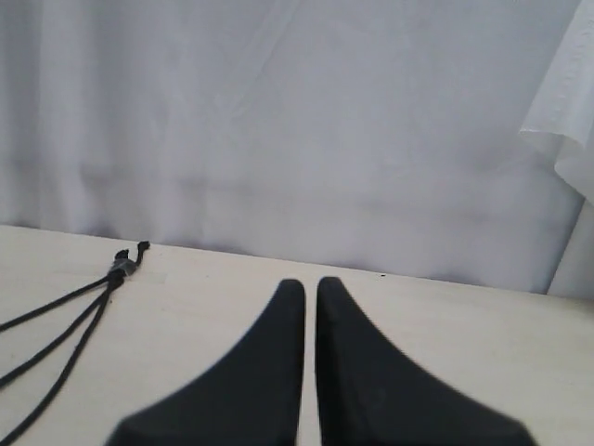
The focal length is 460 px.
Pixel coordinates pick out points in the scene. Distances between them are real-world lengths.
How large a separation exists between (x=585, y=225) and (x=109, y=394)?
707 millimetres

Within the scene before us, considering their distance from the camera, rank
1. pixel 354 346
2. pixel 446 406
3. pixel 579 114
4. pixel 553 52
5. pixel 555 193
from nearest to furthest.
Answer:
pixel 446 406 → pixel 354 346 → pixel 579 114 → pixel 553 52 → pixel 555 193

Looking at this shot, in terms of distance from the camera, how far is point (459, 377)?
20.71 inches

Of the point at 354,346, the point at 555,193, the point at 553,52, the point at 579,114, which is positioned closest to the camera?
the point at 354,346

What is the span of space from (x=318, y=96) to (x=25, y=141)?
45.8 centimetres

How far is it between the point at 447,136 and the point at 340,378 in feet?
2.197

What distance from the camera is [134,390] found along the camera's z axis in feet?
1.426

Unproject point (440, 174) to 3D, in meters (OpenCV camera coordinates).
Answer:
(0.224, -0.047, 0.711)

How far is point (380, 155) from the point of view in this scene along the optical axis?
2.307 feet

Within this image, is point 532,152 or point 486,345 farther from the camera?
point 532,152

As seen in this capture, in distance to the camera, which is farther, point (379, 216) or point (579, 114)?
point (379, 216)

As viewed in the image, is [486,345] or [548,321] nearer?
[486,345]

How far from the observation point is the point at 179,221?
0.753m

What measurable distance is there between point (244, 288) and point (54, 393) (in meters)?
0.284

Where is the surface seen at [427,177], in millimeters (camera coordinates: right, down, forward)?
(205, -42, 713)

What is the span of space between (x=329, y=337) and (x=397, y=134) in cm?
63.5

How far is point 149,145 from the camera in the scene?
710mm

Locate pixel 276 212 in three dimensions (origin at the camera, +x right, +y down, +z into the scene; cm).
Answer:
(-3.2, 1.2, 74.1)

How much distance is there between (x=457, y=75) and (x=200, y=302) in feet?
1.565

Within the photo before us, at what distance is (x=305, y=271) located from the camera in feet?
2.413

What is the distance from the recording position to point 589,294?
0.769m

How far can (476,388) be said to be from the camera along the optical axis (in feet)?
1.673

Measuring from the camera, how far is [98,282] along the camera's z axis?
24.05 inches
